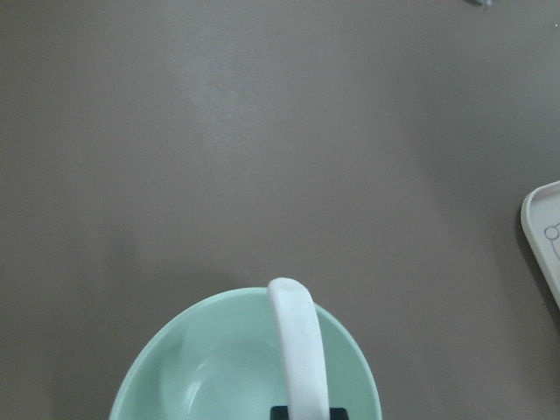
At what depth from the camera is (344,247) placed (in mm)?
303

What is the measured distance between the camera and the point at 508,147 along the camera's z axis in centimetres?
39.1

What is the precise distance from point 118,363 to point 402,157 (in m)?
0.26

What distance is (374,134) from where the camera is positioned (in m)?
0.34

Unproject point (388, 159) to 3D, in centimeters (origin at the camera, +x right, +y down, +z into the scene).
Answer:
(9.1, -4.4, 34.1)

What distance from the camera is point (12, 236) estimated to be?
0.24 m

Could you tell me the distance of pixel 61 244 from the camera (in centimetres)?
24.4

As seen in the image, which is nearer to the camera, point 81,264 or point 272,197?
point 81,264

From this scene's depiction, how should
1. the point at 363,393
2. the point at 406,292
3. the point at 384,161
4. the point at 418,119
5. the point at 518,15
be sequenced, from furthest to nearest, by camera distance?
the point at 518,15 → the point at 418,119 → the point at 384,161 → the point at 406,292 → the point at 363,393

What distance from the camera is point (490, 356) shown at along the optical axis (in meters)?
0.32

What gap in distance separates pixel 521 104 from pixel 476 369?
0.27 m

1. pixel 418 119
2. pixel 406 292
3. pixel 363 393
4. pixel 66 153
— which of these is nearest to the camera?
pixel 363 393

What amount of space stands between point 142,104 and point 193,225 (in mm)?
94

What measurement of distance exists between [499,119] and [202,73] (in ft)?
0.95

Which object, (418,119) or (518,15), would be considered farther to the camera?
(518,15)

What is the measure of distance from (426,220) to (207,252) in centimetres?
18.1

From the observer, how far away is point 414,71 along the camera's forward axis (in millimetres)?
381

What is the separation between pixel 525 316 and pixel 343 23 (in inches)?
11.77

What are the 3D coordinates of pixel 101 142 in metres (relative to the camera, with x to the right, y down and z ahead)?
(-0.119, -0.047, 0.270)

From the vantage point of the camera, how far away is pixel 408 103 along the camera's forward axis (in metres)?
0.37

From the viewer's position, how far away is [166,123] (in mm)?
288

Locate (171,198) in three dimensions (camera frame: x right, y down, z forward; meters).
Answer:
(-0.073, -0.010, 0.274)

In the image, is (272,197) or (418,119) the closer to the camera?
(272,197)
